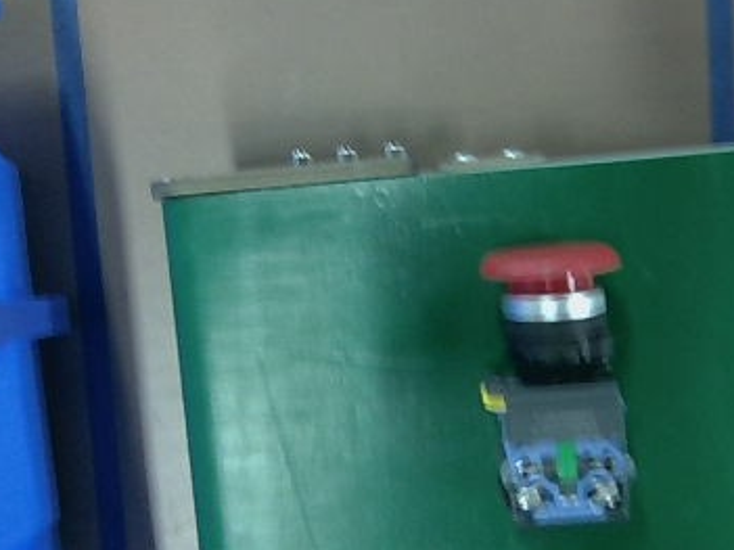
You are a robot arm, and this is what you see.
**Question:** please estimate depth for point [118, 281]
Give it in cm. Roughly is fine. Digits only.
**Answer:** 37

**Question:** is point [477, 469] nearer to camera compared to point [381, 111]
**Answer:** yep

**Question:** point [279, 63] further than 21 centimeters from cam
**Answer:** yep

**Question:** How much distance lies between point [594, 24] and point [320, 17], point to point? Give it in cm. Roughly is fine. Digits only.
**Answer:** 10

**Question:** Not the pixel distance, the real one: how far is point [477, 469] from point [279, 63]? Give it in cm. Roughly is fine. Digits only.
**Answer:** 17

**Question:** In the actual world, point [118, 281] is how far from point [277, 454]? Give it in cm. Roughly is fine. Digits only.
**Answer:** 11

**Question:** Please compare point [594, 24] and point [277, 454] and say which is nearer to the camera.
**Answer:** point [277, 454]

